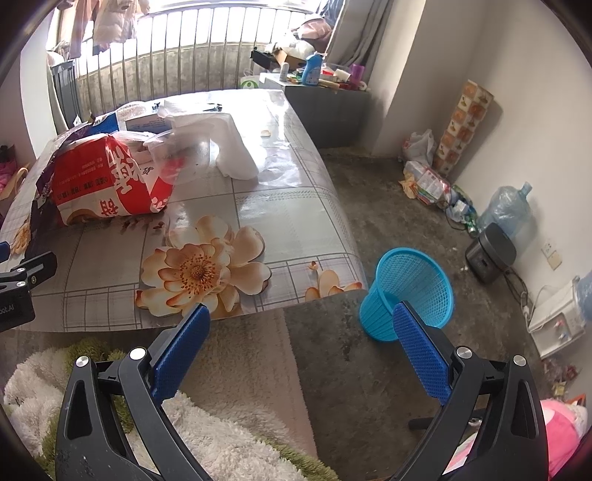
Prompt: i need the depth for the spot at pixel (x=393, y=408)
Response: Looks like 0.496 m.

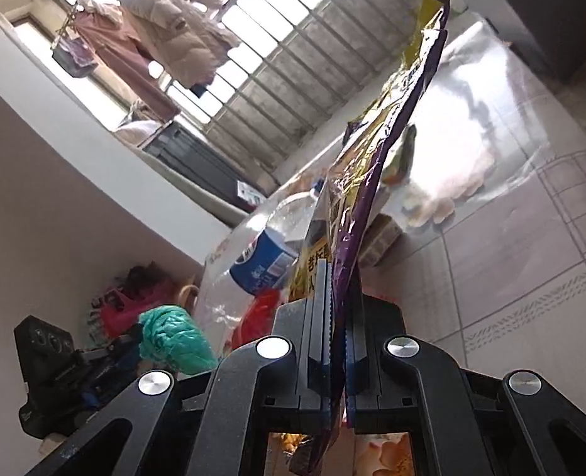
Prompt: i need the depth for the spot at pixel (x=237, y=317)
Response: Looks like 0.572 m.

